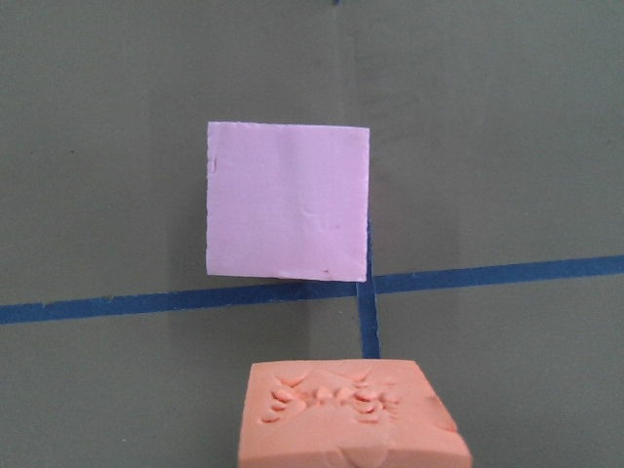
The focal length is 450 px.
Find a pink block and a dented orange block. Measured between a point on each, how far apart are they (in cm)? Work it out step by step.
Pink block: pixel (289, 184), depth ≈ 17.4 cm
Dented orange block: pixel (349, 413), depth ≈ 13.2 cm
Difference in the image plane ≈ 7.4 cm
Depth difference = 17.4 - 13.2 = 4.2 cm
Distance = √(difference in the image plane² + depth difference²) = √(7.4² + 4.2²) = 8.5 cm
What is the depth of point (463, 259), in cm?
23.7
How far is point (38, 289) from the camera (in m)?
0.233
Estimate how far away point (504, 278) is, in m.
0.237
